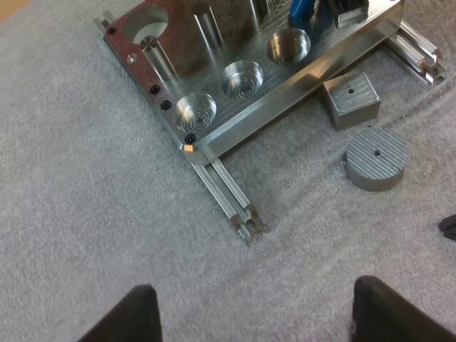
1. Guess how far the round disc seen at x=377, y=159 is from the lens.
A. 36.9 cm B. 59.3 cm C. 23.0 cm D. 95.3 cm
A. 36.9 cm
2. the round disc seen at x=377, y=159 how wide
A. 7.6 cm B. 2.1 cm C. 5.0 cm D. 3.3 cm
C. 5.0 cm
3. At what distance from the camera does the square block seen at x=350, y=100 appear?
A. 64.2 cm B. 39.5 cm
B. 39.5 cm
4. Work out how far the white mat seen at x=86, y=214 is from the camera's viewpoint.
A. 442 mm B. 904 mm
A. 442 mm
